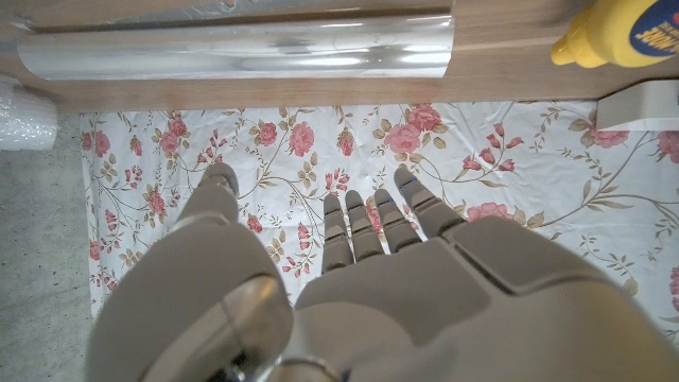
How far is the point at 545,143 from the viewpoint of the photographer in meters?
0.377

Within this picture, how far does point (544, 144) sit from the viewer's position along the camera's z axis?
37.7cm

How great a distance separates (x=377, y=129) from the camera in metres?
0.446

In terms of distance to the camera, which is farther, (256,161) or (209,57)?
(256,161)

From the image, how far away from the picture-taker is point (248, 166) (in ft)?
1.790

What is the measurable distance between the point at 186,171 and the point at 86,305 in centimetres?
61.0

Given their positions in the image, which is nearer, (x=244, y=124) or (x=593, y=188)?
(x=593, y=188)

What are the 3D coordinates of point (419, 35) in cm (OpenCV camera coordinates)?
(7.1, -12.3, 19.6)

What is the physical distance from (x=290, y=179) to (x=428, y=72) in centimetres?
36.0

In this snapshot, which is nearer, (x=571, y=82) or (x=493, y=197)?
(x=571, y=82)

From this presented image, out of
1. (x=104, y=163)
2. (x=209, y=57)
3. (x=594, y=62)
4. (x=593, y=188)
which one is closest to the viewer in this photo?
(x=594, y=62)

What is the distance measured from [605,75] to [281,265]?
590 millimetres

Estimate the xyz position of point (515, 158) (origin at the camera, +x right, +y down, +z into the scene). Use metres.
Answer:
(0.297, -0.058, 0.388)

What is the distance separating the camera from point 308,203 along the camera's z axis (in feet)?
1.659

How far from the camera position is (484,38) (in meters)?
0.230

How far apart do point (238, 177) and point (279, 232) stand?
6.12 inches

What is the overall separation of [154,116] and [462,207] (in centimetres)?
74.8

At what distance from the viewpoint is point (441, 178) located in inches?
16.47

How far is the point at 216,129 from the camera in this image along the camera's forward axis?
0.566m

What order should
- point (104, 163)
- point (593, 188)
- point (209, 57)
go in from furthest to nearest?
1. point (104, 163)
2. point (593, 188)
3. point (209, 57)

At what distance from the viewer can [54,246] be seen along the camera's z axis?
740mm

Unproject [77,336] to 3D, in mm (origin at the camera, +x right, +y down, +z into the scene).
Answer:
(-827, 415, 763)

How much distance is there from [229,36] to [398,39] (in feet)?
0.511
